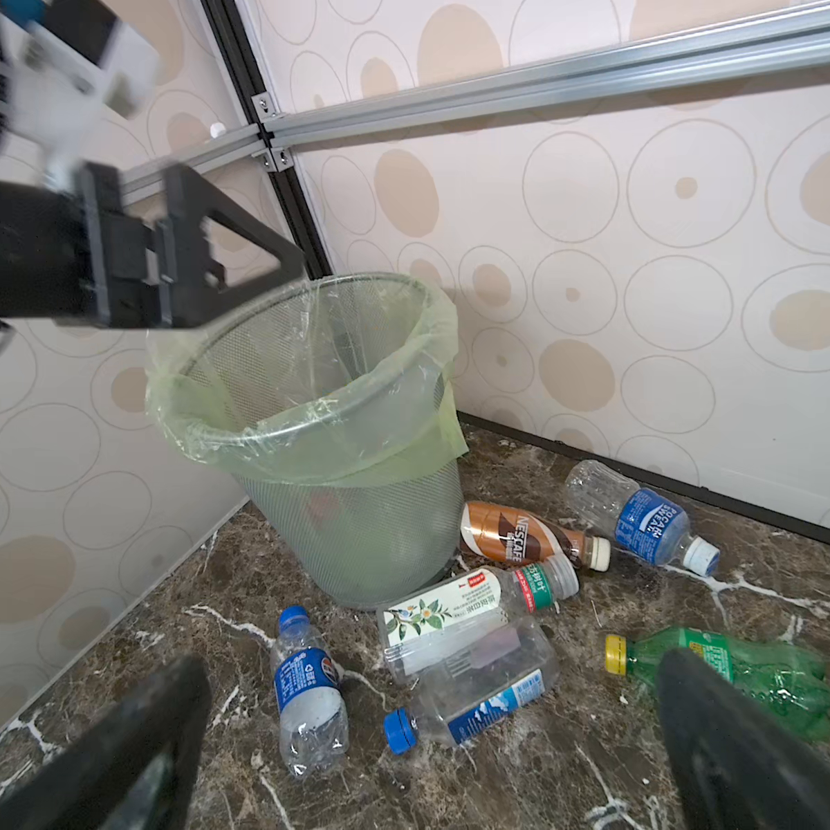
If the robot pushed the white bottle seen at [315, 727] sideways toward the green bottle seen at [776, 672], would it push to the right or left, as seen by the camera?
=> right
If the green bottle seen at [776, 672] were pushed farther away from the gripper in the camera view, which side of the gripper would it end up on, left or right?
=> right
